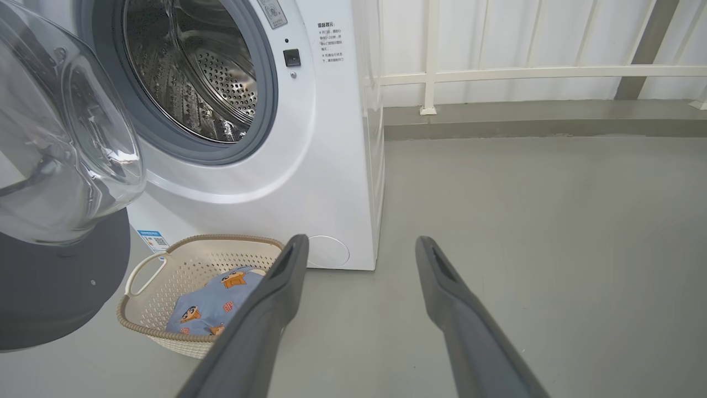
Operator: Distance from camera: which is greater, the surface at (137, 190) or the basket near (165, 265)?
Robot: The basket near (165, 265)
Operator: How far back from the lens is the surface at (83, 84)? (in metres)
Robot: ~0.296 m
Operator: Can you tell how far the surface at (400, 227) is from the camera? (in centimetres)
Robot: ~72.4 cm
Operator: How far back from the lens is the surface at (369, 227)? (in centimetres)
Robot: ~51.5 cm
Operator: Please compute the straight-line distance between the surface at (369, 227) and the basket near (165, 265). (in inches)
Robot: ~16.5 in
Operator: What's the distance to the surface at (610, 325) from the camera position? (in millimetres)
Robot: ~463 mm
